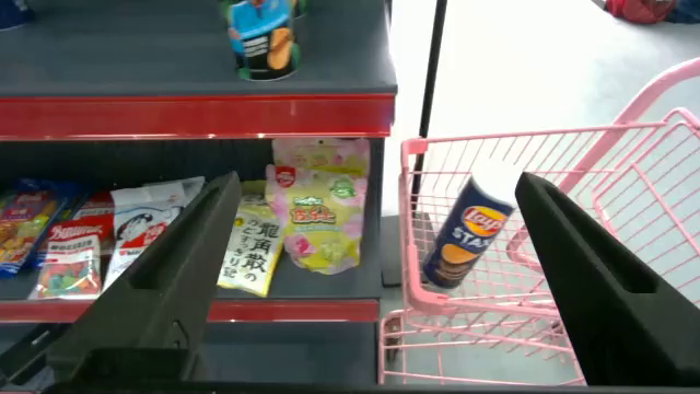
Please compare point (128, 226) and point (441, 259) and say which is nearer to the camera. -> Point (441, 259)
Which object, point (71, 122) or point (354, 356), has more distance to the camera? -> Point (354, 356)
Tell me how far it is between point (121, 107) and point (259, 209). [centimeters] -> About 42.9 cm
